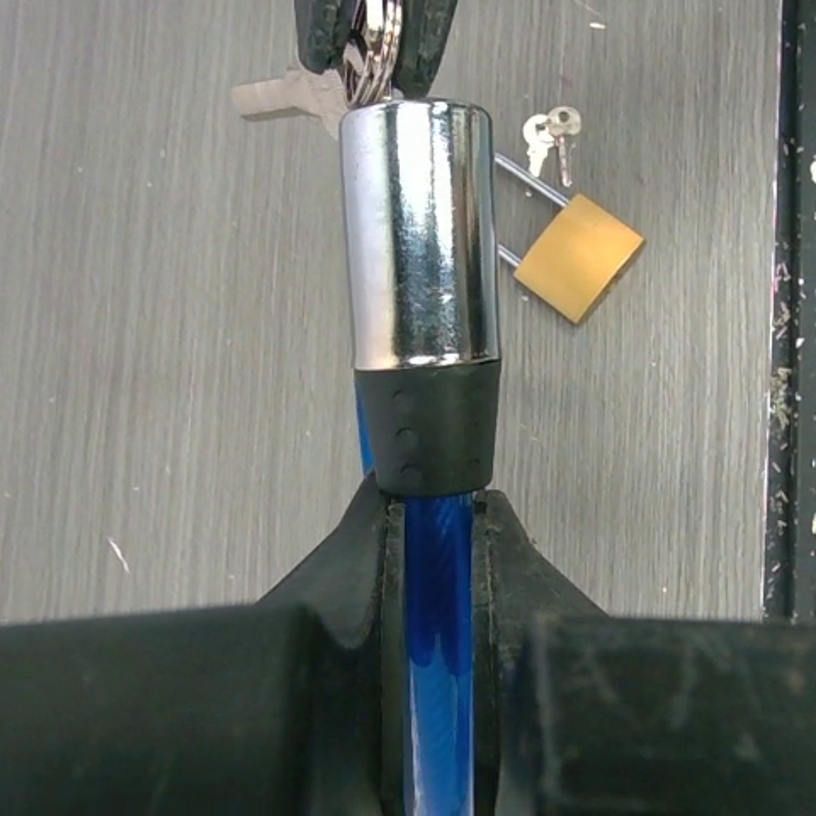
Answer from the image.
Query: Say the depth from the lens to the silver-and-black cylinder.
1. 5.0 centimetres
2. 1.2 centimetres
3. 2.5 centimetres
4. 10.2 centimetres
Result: 4. 10.2 centimetres
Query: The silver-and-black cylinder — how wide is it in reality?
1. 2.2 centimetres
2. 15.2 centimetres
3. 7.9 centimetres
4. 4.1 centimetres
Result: 1. 2.2 centimetres
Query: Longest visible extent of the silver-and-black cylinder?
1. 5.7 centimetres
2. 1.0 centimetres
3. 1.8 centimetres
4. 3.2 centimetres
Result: 1. 5.7 centimetres
